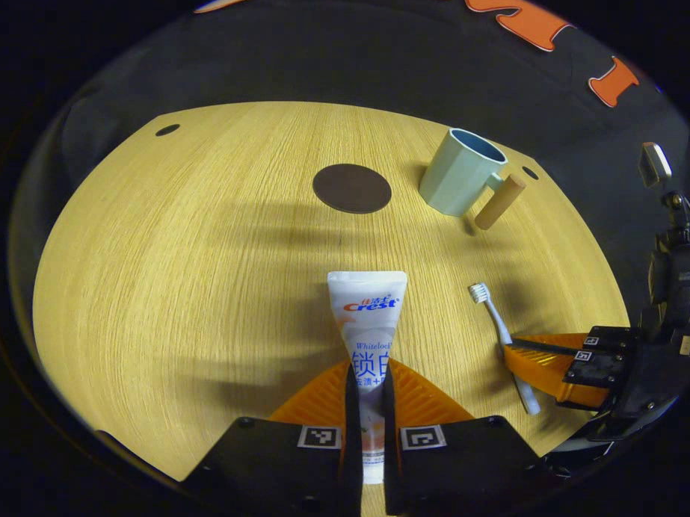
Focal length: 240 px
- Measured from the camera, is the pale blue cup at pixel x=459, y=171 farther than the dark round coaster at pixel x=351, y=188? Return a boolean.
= false
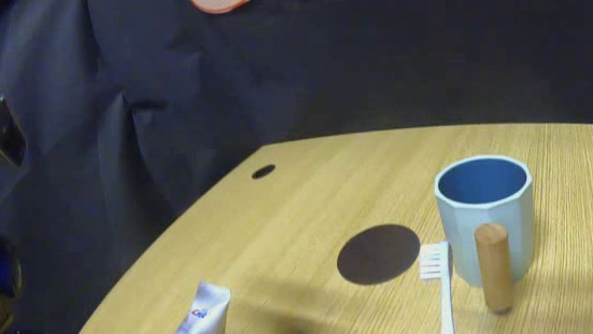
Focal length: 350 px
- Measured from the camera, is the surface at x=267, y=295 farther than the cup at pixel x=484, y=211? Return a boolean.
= true
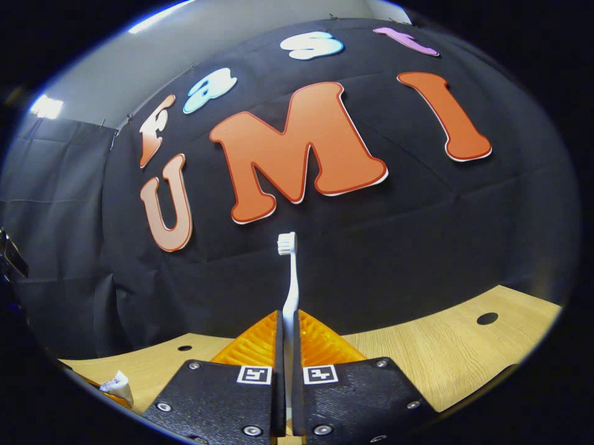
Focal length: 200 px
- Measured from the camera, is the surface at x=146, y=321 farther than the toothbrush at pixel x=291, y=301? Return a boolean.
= true
